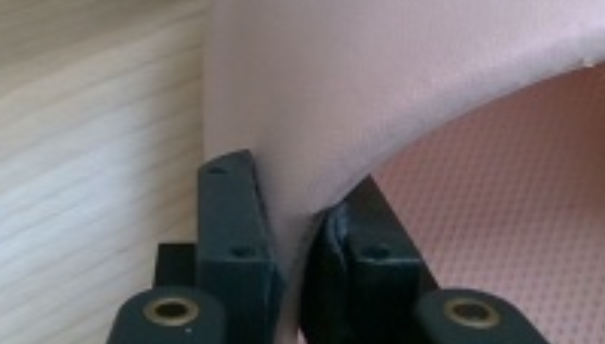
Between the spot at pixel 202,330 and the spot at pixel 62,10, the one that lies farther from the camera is the spot at pixel 62,10.
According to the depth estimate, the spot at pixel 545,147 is 20 centimetres from the camera.
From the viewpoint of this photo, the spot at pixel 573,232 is 20 centimetres away.
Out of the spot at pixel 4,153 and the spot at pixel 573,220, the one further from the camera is the spot at pixel 573,220.
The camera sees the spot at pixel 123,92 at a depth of 18 centimetres.
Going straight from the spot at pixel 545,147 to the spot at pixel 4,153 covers 15 centimetres.
